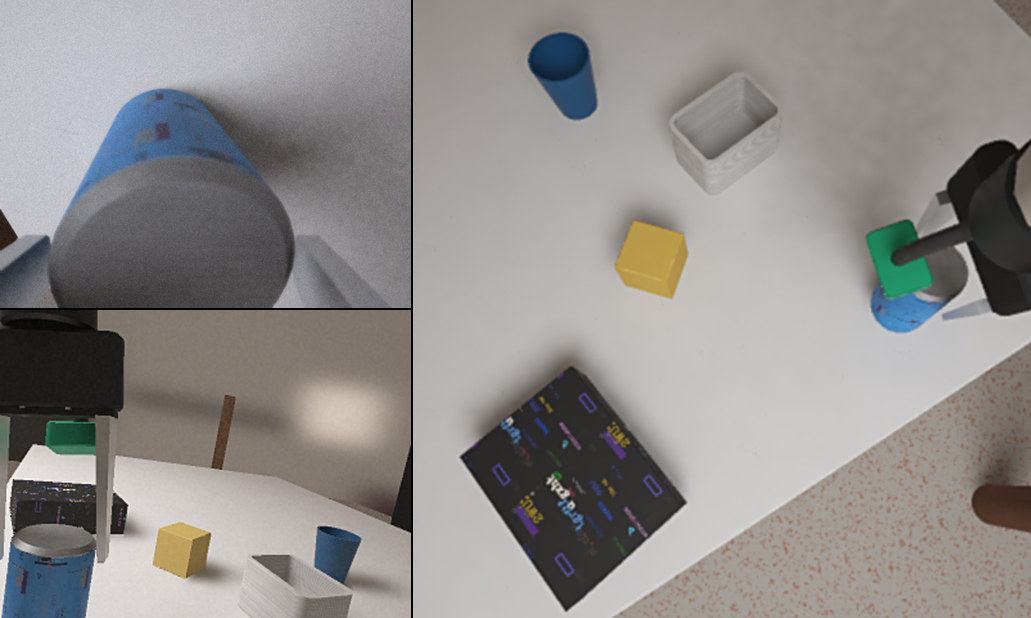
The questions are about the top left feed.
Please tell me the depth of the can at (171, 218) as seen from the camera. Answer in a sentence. It's about 7.0 centimeters away.
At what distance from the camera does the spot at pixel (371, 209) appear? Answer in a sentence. I'd estimate 23.6 centimeters.
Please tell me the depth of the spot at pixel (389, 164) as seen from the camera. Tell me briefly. Somewhere near 22.4 centimeters.
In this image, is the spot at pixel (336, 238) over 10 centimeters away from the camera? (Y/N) Y
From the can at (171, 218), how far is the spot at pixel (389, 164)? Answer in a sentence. I'd say 21.2 centimeters.
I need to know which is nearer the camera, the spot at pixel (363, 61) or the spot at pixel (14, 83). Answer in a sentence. Pretty sure it's the spot at pixel (14, 83).
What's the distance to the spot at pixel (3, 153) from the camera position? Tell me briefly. Looks like 17.7 centimeters.
